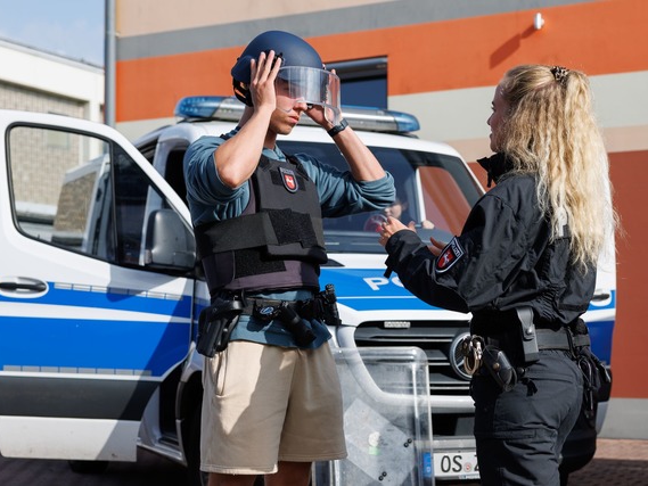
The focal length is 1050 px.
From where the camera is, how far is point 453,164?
6404mm

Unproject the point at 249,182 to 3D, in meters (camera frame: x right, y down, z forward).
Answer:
(-0.23, -0.19, 3.28)

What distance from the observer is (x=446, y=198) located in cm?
613

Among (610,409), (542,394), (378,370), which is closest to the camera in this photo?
(542,394)

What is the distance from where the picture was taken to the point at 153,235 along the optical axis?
5123mm

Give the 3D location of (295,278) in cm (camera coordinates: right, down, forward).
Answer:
(-9, 11, 330)

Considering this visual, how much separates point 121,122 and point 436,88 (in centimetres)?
359

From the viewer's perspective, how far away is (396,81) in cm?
1027

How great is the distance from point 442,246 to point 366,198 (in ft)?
1.67

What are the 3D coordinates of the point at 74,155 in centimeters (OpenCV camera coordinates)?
(-318, -112, 1344)

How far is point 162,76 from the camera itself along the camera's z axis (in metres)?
11.3

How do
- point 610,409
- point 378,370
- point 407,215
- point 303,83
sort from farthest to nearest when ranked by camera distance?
1. point 610,409
2. point 407,215
3. point 378,370
4. point 303,83

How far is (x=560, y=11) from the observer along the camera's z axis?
9545 millimetres

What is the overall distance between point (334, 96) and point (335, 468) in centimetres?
178

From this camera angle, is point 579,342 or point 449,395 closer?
point 579,342

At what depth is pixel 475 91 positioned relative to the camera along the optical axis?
9.86 m

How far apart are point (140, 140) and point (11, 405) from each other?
1984 millimetres

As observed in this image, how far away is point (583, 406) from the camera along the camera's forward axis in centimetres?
305

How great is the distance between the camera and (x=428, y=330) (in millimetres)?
5099

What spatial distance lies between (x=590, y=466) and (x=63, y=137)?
4.49 metres

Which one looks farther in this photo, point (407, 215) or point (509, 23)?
point (509, 23)

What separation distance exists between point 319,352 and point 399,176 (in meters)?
2.92

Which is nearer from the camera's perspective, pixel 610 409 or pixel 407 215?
pixel 407 215
